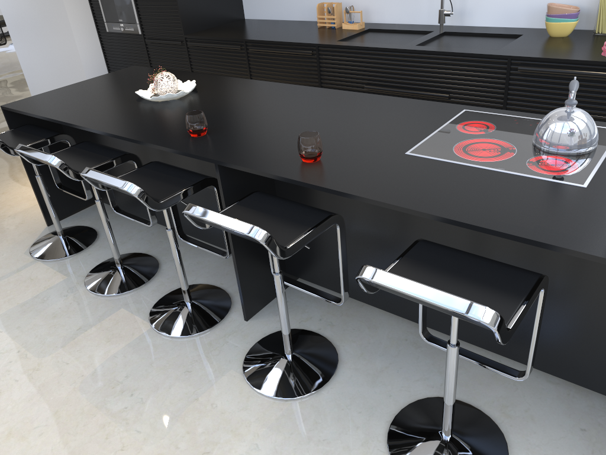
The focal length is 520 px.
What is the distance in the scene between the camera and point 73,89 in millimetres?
3416

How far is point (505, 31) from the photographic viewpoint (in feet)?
12.2

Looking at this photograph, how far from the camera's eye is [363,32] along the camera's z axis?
4.22 metres

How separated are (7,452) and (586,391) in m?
2.25

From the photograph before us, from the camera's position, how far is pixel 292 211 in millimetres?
1949

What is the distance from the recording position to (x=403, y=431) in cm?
192

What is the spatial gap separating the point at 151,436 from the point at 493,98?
2751 mm

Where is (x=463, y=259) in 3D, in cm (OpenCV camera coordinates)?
(49, 10, 159)

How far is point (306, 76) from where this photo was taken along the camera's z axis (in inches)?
164

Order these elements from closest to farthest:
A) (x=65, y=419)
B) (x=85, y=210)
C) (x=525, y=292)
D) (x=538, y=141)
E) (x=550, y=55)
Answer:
(x=525, y=292) < (x=538, y=141) < (x=65, y=419) < (x=550, y=55) < (x=85, y=210)

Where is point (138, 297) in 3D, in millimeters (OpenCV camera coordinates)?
(-889, 375, 2830)

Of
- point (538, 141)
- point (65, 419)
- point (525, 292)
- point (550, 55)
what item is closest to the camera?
point (525, 292)

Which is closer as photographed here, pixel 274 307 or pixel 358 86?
pixel 274 307

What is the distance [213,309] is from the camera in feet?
8.61

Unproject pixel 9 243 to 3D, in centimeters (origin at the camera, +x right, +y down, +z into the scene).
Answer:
(-195, 11, 348)

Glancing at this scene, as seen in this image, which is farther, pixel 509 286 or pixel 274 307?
pixel 274 307

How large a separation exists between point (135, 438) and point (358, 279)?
1210 mm

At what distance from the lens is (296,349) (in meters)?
2.28

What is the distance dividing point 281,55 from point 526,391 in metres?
3.14

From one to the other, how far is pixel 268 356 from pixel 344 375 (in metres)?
0.34

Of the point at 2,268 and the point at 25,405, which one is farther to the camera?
the point at 2,268

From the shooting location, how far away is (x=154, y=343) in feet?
8.18

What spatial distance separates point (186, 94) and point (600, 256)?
2348mm
